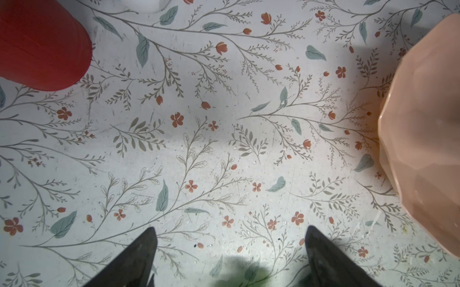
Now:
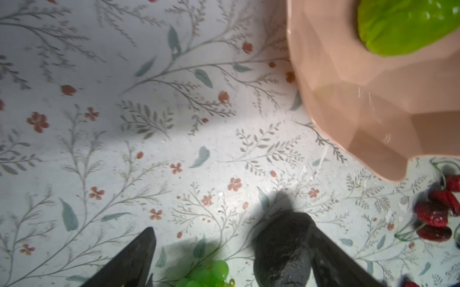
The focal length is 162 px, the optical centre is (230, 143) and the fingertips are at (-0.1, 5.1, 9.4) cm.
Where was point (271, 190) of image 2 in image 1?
[327, 235]
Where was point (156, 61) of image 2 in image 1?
[268, 104]
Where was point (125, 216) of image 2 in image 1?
[203, 214]
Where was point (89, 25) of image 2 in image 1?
[235, 71]
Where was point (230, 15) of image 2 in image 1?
[325, 91]
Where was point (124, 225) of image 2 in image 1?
[200, 222]
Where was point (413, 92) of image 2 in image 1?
out of view
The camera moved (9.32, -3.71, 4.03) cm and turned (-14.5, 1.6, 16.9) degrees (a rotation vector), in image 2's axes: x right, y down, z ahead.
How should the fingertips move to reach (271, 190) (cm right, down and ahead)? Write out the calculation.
Same point in image 1: (327, 235)
Lens distortion: small
With the camera's turn undone = (327, 235) rotated by (14.5, -1.6, -16.9) degrees = (328, 159)
Disparity in x = 328 − 271 = 57 px
Pixels from centre = 328 − 230 = 98 px
Depth = (focal length × move right − pixels from centre × move ahead) ÷ disparity = (162 × 9.32 − 98 × 4.03) ÷ 57 = (1509.84 − 394.94) ÷ 57 = 1114.9 ÷ 57 = 19.6 cm
Right of the camera ≈ 5.1 cm
Down from the camera ≈ 5.3 cm
Offset = (right, down, depth) − fingertips = (5.1, 5.3, 19.6) − (-0.1, 5.1, 9.4) = (5.2, 0.2, 10.2) cm
Between the fingers? no
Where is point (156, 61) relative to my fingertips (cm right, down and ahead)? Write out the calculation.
Same point in image 1: (268, 104)
Lens distortion: small
With the camera's turn undone = (268, 104) rotated by (14.5, -1.6, -16.9) degrees = (246, 48)
Disparity in x = 246 − 156 = 90 px
Pixels from centre = 246 − 230 = 16 px
Depth = (focal length × move right − pixels from centre × move ahead) ÷ disparity = (162 × 9.32 − 16 × 4.03) ÷ 90 = (1509.84 − 64.48) ÷ 90 = 1445.36 ÷ 90 = 16.1 cm
Right of the camera ≈ -7.4 cm
Down from the camera ≈ -7.7 cm
Offset = (right, down, depth) − fingertips = (-7.4, -7.7, 16.1) − (-0.1, 5.1, 9.4) = (-7.3, -12.8, 6.7) cm
Between the fingers? no
